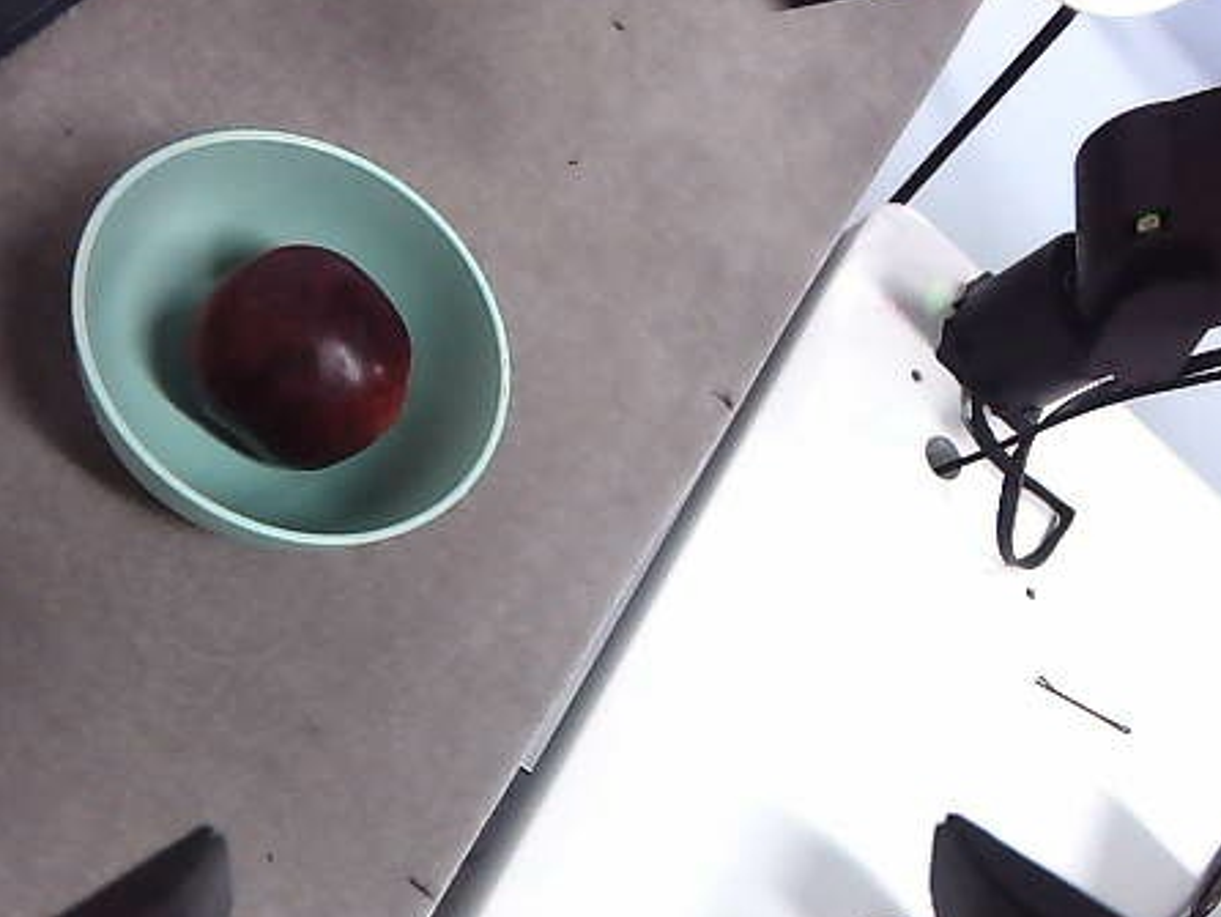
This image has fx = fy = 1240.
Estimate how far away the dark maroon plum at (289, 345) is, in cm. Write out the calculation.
True size ≈ 5.9 cm
Edge pixels: (225, 281), (380, 436)
Apparent size = √((380 - 225)² + (436 - 281)²) = 219 px
Depth = focal length · true size / apparent size = 1240 · 5.9 / 219 = 33.4 cm
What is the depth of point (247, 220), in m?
0.37
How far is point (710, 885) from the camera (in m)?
0.42
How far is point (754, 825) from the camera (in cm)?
43.1
